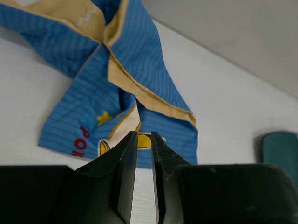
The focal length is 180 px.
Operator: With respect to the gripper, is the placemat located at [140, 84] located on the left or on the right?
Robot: left
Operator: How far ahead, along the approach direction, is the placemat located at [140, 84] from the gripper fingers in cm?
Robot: 16.4
